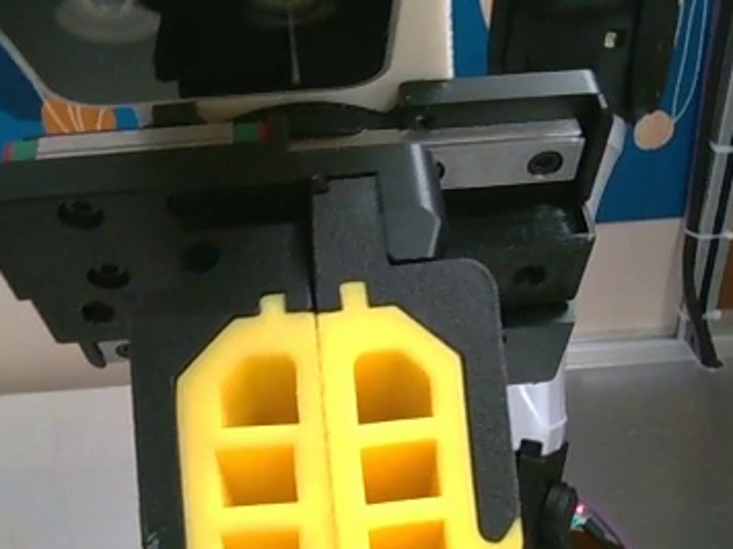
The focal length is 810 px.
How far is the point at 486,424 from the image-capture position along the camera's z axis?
0.112 m

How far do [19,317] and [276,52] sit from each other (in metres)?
0.766

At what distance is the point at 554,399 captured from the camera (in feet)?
1.521

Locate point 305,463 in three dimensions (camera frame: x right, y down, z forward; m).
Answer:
(-0.008, 0.026, 0.109)

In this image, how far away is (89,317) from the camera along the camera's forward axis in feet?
0.468

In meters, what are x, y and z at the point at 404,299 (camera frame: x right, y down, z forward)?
(0.006, 0.004, 0.118)

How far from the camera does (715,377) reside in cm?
75.8

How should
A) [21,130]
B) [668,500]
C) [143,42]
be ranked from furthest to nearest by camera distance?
[21,130] > [668,500] > [143,42]

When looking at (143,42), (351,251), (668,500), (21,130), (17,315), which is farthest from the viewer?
(17,315)

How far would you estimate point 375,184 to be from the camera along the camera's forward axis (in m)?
0.126

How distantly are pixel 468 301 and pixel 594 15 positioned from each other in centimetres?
33.9

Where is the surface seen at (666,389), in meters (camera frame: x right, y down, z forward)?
(0.280, 0.108, 0.745)

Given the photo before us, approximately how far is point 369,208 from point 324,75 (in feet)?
0.068

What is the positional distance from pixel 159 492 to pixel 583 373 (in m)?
0.713

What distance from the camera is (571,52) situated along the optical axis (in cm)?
42.8

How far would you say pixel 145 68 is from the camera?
0.106 meters

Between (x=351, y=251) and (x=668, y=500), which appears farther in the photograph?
(x=668, y=500)

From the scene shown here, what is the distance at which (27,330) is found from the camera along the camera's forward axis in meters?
0.800

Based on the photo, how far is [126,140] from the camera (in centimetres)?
13.4

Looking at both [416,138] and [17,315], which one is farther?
[17,315]

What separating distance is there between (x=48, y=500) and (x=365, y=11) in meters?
0.660

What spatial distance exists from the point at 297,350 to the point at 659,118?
0.686m

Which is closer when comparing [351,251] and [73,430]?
[351,251]
